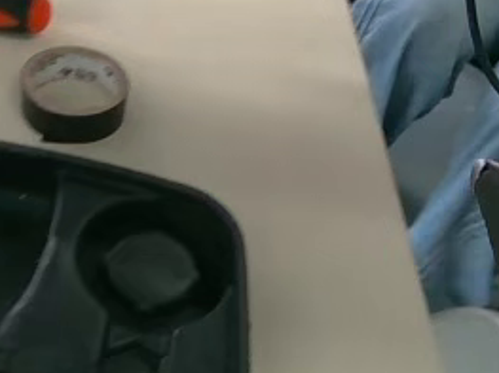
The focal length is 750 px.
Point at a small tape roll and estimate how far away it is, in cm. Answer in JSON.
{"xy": [76, 88], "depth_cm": 35.6}
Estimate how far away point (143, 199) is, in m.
0.30
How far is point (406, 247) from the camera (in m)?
0.33
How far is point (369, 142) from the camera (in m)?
0.38
